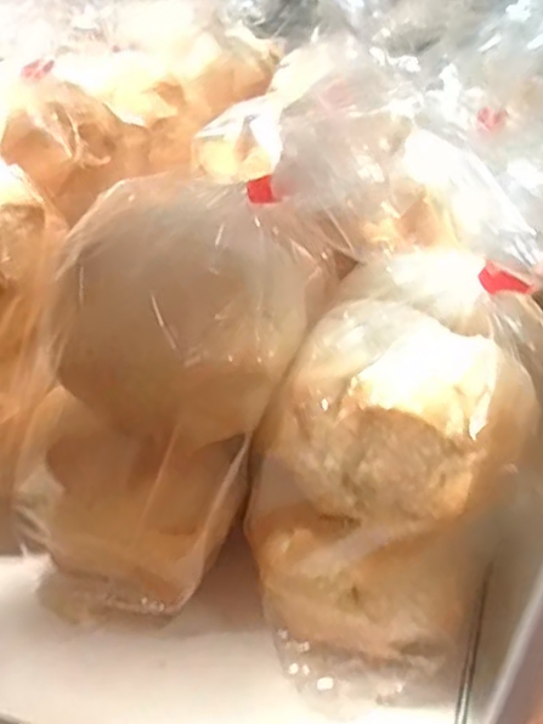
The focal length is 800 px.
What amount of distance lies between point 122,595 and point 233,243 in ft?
0.427

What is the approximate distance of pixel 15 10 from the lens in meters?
0.318

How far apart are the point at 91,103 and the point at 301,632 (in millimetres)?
233

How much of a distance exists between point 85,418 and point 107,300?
0.146 feet

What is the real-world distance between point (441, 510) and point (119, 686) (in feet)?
0.420

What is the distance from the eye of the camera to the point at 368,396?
0.221 m

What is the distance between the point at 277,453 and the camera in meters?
0.244

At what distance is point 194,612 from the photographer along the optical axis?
29.1cm

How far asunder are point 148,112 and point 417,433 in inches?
10.16

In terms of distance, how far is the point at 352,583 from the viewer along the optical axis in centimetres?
25.4

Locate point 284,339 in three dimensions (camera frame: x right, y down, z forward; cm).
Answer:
(0.4, -0.7, 24.4)

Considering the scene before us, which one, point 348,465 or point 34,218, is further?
point 34,218

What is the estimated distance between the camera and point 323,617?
26.2 centimetres

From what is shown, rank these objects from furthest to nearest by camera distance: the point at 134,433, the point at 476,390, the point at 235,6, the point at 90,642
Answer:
the point at 235,6
the point at 90,642
the point at 134,433
the point at 476,390

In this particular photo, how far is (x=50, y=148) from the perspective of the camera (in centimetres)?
33.2

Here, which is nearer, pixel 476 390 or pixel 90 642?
pixel 476 390

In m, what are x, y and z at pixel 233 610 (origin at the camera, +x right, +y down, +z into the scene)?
(-0.014, 0.090, 0.291)

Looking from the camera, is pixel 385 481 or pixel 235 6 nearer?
pixel 385 481

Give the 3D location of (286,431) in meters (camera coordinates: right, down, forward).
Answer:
(0.004, 0.021, 0.241)

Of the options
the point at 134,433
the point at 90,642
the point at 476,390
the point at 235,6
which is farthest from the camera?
the point at 235,6

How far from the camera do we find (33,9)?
324 millimetres

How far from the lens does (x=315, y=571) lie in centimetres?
25.7

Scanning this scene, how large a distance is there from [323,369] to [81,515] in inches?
3.79
